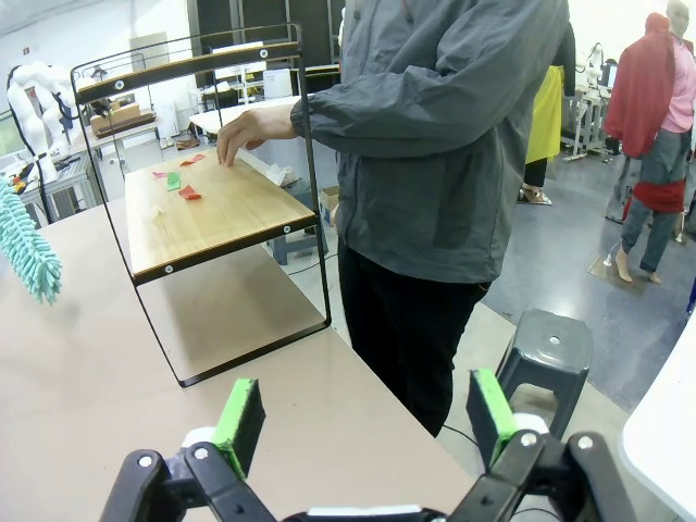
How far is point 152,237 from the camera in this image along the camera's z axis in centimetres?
40.2

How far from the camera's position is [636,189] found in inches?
65.28

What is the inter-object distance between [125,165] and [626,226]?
2987mm

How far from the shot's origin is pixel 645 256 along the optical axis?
5.800ft

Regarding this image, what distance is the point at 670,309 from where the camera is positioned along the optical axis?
5.270 ft

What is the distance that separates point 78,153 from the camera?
2.15m

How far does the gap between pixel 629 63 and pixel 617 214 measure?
144.1 centimetres

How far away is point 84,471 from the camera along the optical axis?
0.32 metres

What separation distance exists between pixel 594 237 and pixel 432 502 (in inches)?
101.32

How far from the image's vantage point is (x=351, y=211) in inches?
27.71

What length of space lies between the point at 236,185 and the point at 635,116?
194.9 centimetres

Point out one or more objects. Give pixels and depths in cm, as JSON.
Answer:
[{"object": "shelf", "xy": [218, 201], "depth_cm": 47.4}, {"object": "person", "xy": [435, 141], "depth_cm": 42.6}, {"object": "grey stool", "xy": [549, 343], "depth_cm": 104.6}]

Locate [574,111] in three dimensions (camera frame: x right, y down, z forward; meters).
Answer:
(2.630, -1.864, 3.754)

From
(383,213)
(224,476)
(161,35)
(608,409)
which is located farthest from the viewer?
(161,35)

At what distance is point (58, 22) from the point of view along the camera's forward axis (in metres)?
3.62

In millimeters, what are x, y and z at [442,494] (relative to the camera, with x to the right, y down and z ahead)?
(85, 201, 309)

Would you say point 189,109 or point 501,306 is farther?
point 189,109

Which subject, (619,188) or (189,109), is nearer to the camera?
(619,188)
